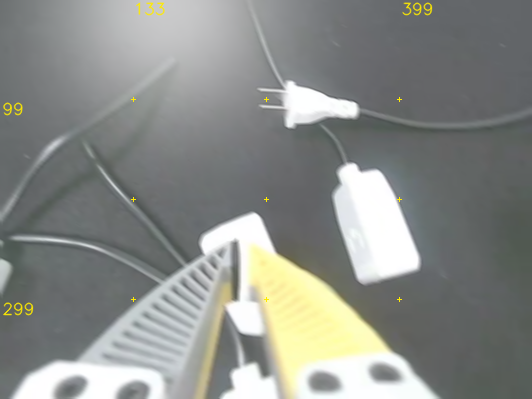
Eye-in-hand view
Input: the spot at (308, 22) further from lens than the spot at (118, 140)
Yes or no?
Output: yes
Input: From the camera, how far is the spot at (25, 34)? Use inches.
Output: 7.8 in, roughly.
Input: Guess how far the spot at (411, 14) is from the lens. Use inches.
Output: I'd estimate 9.1 in.
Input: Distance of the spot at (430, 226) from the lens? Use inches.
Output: It's 7.7 in away.
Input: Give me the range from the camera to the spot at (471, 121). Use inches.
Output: 8.5 in or so.
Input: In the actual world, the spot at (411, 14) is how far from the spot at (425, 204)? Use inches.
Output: Around 4.7 in, point to point.
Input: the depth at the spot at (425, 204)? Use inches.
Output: I'd say 7.8 in.
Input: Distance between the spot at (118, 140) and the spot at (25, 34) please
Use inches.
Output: Straight line: 3.1 in.
